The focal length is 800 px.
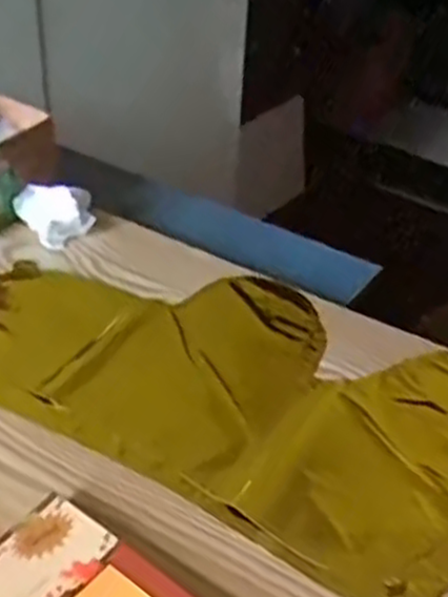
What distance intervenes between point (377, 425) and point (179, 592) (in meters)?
0.167

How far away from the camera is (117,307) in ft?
1.882

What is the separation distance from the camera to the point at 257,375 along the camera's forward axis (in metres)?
0.518

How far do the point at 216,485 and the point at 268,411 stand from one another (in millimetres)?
67

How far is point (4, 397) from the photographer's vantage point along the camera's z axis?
1.625 feet

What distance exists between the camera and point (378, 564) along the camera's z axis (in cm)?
39.8

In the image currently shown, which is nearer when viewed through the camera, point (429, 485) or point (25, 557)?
point (25, 557)

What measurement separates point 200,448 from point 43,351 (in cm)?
13.6

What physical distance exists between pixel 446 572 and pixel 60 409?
242mm

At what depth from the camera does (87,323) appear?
556 millimetres

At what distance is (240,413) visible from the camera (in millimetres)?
492

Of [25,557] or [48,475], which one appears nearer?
[25,557]

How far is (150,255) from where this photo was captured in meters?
0.622

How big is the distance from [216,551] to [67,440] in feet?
0.374

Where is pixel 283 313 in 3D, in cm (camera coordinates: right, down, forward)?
(4.3, 1.2, 57.4)

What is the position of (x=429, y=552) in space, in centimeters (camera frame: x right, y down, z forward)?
(10.7, 13.2, 40.6)

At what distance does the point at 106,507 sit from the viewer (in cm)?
42.4

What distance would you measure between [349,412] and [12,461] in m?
0.200

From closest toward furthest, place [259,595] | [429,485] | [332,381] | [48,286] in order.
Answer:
[259,595]
[429,485]
[332,381]
[48,286]

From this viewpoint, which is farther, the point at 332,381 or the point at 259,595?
the point at 332,381

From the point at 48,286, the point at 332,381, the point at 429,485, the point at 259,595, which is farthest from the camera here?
the point at 48,286

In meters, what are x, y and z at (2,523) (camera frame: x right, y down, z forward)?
(-0.115, 0.118, 0.414)

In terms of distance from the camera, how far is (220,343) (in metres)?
0.541
